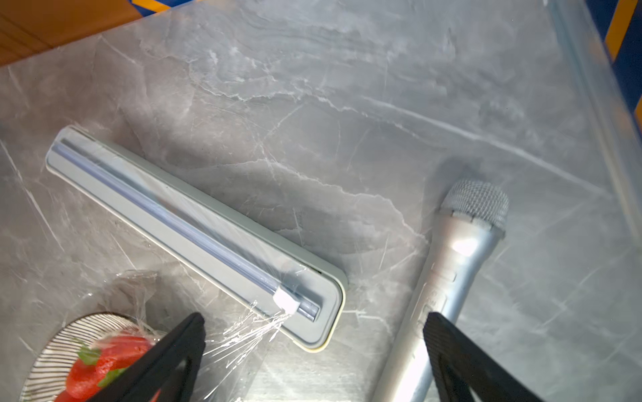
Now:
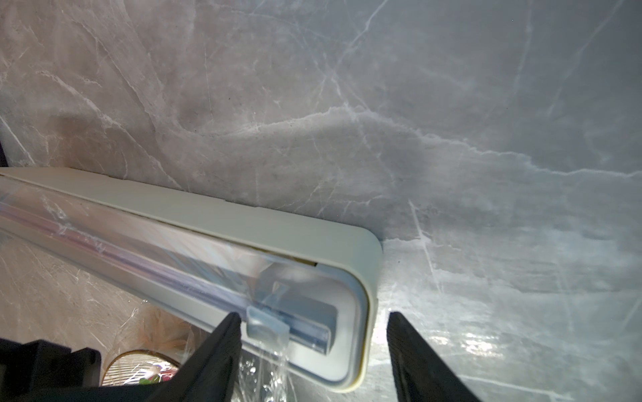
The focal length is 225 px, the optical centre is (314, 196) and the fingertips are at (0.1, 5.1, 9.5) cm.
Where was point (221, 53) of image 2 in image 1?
[202, 125]
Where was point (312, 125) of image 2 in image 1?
[247, 167]
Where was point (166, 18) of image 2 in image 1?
[172, 102]
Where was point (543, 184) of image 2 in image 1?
[347, 200]
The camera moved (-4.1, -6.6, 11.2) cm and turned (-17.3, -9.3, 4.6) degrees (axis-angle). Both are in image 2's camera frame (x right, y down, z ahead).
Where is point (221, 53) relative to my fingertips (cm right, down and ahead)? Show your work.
In image 1: (202, 125)
Lens distortion: small
Without the rotation = (202, 125) rotated by (17.3, 9.3, -4.6) degrees = (224, 58)
Parallax in y = 58 - 53 = 5 px, too small to triangulate
Depth: about 16.8 cm
Right of the camera: about -6.9 cm
Down from the camera: about -9.9 cm
Offset = (right, down, depth) - fingertips = (-6.9, -9.9, 16.8) - (0.1, 5.1, 9.5) = (-7.0, -15.0, 7.3) cm
Would closing now pinch that exact spot? no
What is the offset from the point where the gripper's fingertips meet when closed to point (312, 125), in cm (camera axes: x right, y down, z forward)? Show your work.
In image 1: (247, 167)
Lens distortion: small
Without the rotation = (247, 167) rotated by (17.3, 9.3, -4.6) degrees = (277, 100)
Parallax in x = 277 - 312 = -35 px
Pixels from centre = 277 - 314 = -37 px
Depth = (focal length * move right - pixels from centre * move ahead) / parallax = (225 * (-4.1) - (-37) * 11.2) / (-35) = (-922.5 - (-414.4)) / (-35) = -508.1 / (-35) = 14.5 cm
Right of the camera: about -0.1 cm
Down from the camera: about -4.2 cm
Offset = (right, down, depth) - fingertips = (-0.1, -4.2, 14.5) - (0.1, 5.1, 9.5) = (-0.2, -9.3, 5.0) cm
Would closing now pinch that exact spot? no
